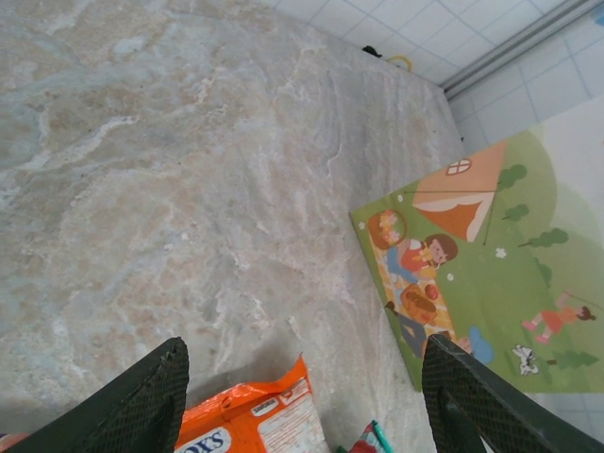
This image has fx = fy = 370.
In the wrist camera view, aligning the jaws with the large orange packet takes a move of 0.9 inches left and 6.4 inches down.
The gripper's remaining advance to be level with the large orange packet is 3.9 inches.
